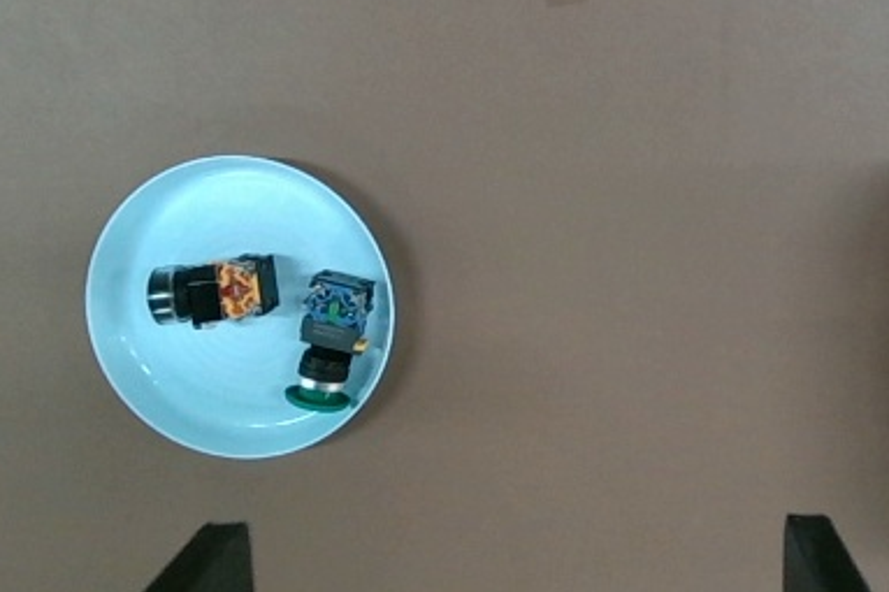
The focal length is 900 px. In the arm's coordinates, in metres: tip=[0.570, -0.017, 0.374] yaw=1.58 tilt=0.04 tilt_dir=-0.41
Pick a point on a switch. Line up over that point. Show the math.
Switch: at (217, 289)
Where the gripper would land: (575, 219)
Gap right in the image ~ -0.207 m
Gap up in the image ~ -0.033 m
Image right, in the arm's axes = (cos(yaw), sin(yaw)) = (cos(1.58), sin(1.58)) = (-0.009, 1.000)
Image up, in the arm's axes = (-sin(yaw), cos(yaw)) = (-1.000, -0.009)
Move = gap right * image right + gap up * image up = -0.207 * (-0.009, 1.000) + (-0.033) * (-1.000, -0.009) = (0.035, -0.207) m
New position = tip + move = (0.570, -0.017) + (0.035, -0.207) = (0.605, -0.224) m
Distance to move = sqrt(0.035**2 + (-0.207)**2) = 0.210 m
Lined up already (within 0.02 m)? 0.210 >= 0.02, so no
